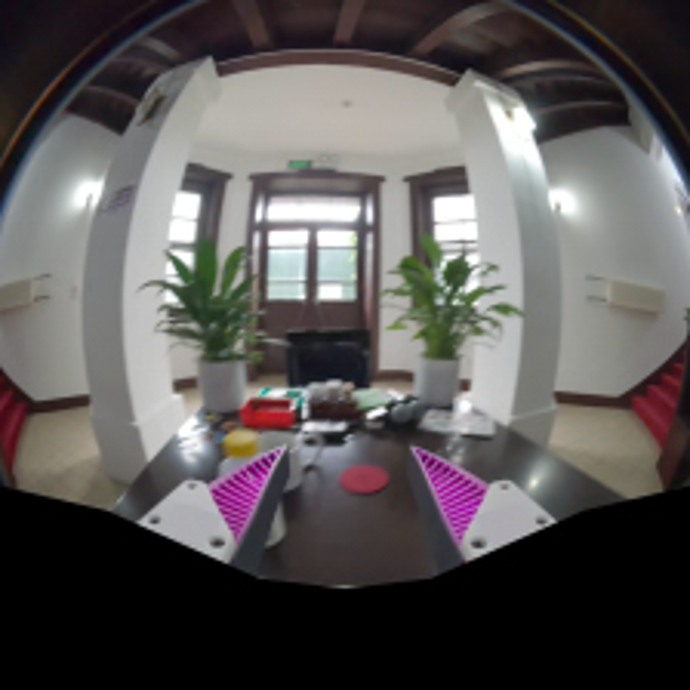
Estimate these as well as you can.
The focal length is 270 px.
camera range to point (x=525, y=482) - 0.405 meters
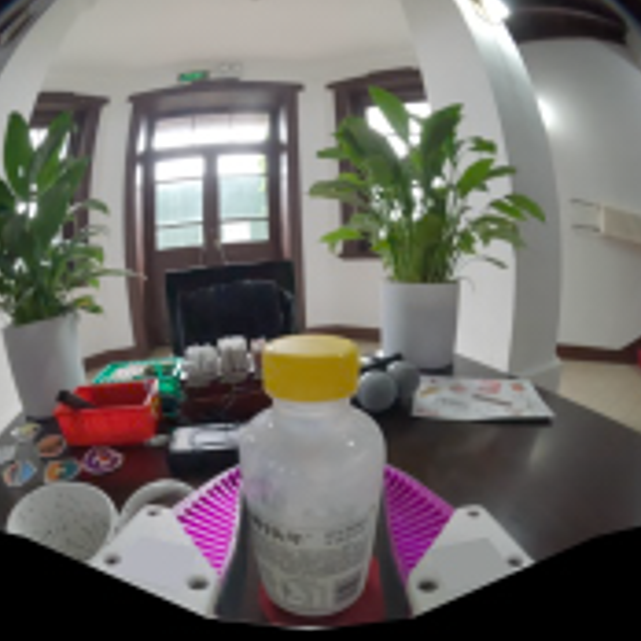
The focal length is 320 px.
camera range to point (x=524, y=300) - 1.269 meters
